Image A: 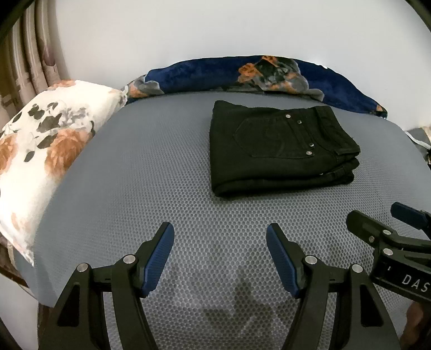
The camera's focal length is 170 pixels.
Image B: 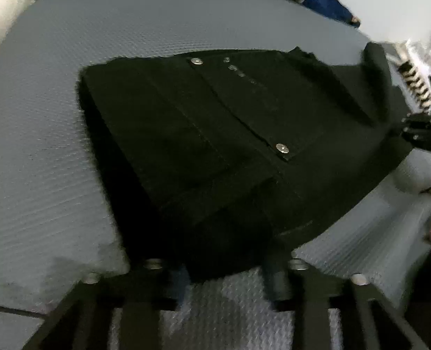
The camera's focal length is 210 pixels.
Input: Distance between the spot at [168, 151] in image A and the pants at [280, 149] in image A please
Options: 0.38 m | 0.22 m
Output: 0.22 m
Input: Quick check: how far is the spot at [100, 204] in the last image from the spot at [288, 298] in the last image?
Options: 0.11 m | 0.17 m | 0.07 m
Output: 0.11 m
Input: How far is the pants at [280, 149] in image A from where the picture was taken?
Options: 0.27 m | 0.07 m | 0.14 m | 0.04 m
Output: 0.27 m
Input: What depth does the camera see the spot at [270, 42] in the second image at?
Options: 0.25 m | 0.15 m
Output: 0.25 m
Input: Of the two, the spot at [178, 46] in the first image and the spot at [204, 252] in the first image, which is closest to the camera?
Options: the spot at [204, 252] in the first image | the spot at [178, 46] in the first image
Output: the spot at [204, 252] in the first image
